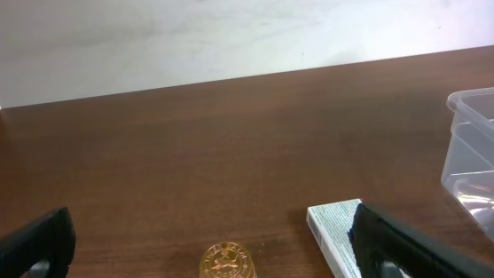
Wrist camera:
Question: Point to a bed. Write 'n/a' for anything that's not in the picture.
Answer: n/a

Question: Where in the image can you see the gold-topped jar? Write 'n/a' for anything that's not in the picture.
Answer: (226,263)

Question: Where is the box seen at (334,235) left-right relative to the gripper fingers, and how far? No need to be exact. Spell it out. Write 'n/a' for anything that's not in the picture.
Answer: Ten centimetres right.

